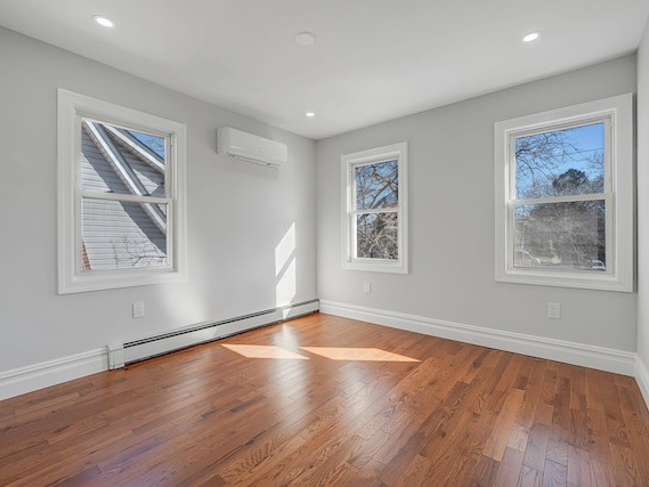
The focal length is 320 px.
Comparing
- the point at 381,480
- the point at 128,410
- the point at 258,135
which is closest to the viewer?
the point at 381,480

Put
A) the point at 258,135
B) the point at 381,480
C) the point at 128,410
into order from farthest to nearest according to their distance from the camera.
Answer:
the point at 258,135 → the point at 128,410 → the point at 381,480

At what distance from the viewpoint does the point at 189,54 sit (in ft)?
8.33

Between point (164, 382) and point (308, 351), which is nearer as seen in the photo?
point (164, 382)

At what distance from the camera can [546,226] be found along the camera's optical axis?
289 cm

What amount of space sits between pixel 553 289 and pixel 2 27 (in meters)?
4.61

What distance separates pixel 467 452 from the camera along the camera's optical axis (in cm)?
163

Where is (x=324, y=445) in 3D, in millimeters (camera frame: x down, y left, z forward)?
(1058, -2, 1703)

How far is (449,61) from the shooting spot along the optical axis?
2.58m

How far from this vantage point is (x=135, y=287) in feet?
9.53

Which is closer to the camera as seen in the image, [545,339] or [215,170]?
[545,339]

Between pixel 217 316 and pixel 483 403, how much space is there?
261 cm

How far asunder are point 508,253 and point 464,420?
177 centimetres

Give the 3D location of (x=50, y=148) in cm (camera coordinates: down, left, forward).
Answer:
(-70, 201, 245)

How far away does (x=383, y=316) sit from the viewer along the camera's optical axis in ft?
13.0

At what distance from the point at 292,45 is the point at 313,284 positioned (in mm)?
3042

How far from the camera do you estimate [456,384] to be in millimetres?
2365

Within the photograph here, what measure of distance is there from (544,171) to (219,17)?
291 centimetres

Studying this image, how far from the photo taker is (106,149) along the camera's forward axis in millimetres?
2811

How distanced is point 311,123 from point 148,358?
3073 mm

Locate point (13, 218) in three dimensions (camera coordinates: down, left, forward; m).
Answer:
(-0.17, 2.14, 2.29)

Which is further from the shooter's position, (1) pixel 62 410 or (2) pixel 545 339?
(2) pixel 545 339

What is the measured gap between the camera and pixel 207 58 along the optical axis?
8.54 ft
